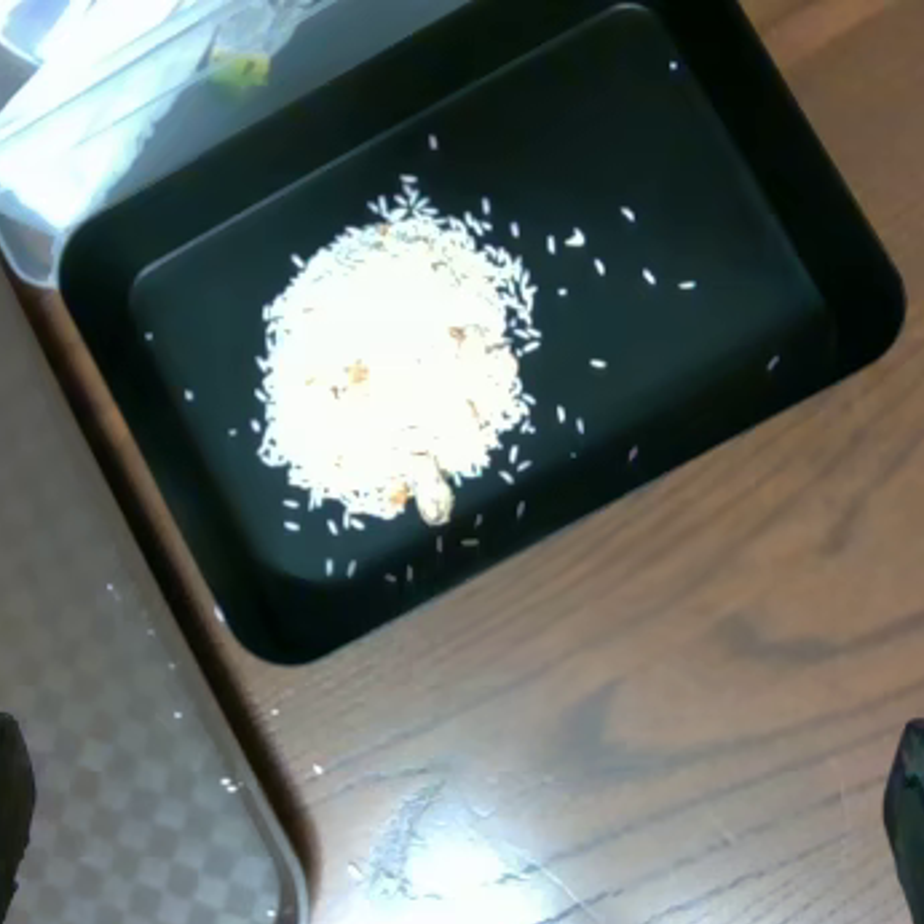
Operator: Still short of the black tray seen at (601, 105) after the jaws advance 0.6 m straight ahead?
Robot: No.
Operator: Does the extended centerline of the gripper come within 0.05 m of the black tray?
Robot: No.
